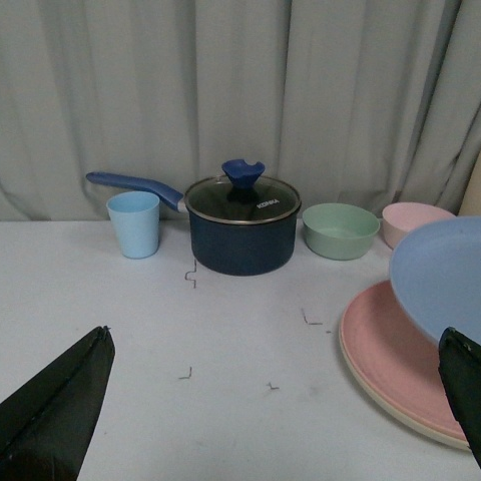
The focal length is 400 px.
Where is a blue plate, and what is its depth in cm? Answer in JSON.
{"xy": [473, 275], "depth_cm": 42.3}
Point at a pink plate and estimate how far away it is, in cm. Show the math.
Pixel: (393, 361)
Opposite edges: (351, 301), (457, 447)
Apparent size = sqrt((457 - 351)**2 + (447 - 301)**2) = 180 px
True size ~ 18.0 cm
Distance from the camera = focal length * true size / apparent size = 400 * 18.0 / 180 = 40.0 cm
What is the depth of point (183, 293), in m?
0.542
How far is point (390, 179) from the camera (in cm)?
67.2
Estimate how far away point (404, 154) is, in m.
0.639
